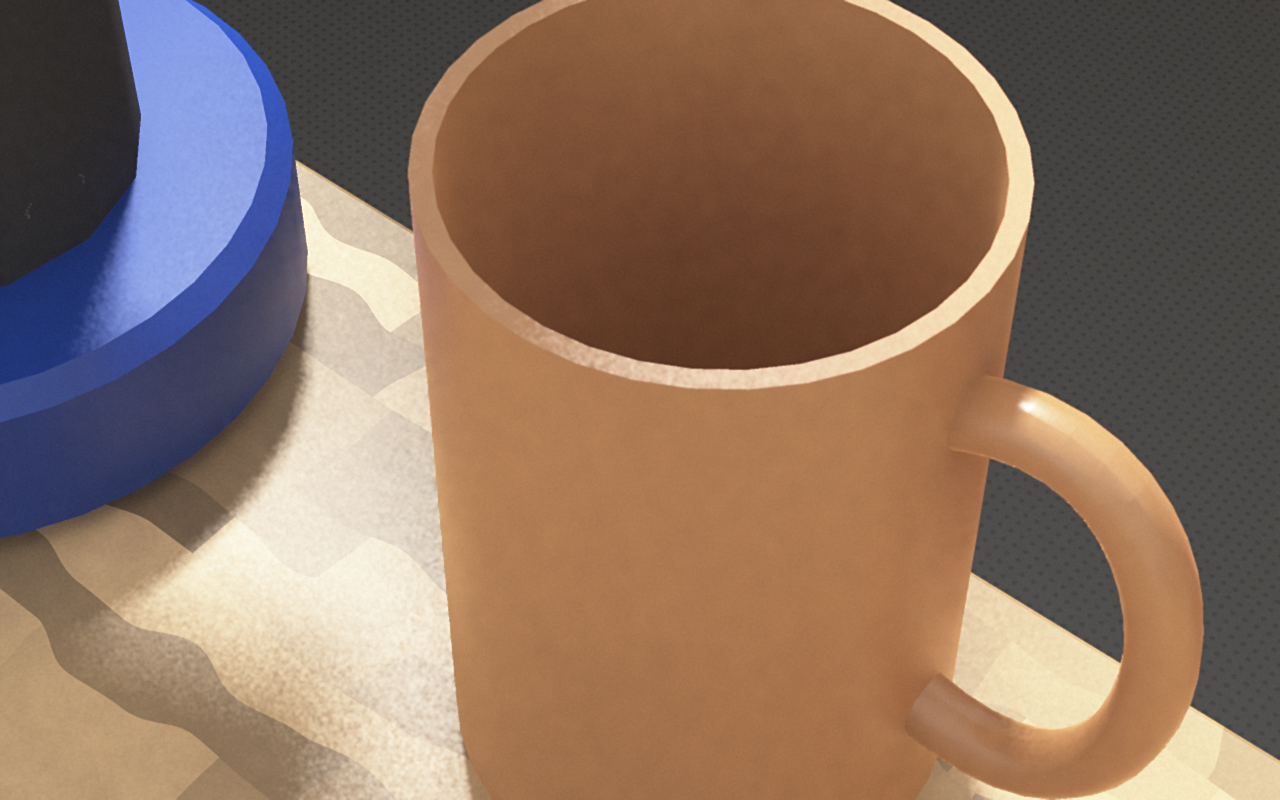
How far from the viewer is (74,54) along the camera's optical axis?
1.264 feet

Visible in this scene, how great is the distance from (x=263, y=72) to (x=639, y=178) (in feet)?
0.365

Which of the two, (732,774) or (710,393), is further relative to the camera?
(732,774)

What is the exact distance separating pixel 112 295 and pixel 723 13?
0.399ft

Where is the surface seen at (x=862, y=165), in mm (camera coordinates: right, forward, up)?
(31, 345, 33)

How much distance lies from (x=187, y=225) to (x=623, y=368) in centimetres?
14.9

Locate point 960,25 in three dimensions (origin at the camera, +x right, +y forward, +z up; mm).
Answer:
(254, 1937, 297)

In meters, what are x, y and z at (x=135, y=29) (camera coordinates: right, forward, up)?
(-0.091, 0.443, 0.067)

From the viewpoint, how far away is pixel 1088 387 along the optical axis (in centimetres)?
167.7

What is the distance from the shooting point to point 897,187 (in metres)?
0.343

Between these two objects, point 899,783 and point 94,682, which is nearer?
point 899,783

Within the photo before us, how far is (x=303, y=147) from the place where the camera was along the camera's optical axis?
72.40 inches

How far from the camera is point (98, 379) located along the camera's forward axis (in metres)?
0.390

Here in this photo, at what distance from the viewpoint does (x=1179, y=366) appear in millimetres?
1690

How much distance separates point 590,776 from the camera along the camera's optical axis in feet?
1.133

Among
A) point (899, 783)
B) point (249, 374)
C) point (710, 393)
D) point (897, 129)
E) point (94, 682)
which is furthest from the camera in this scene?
point (249, 374)

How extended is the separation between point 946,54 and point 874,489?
60mm

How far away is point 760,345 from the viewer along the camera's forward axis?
381mm

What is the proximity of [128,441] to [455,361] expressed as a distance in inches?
4.61

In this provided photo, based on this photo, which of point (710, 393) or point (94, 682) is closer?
point (710, 393)

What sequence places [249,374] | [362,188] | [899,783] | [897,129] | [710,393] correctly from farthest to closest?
[362,188] → [249,374] → [899,783] → [897,129] → [710,393]

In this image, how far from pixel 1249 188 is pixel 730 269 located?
4.960 feet

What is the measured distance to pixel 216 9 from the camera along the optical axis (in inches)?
76.71
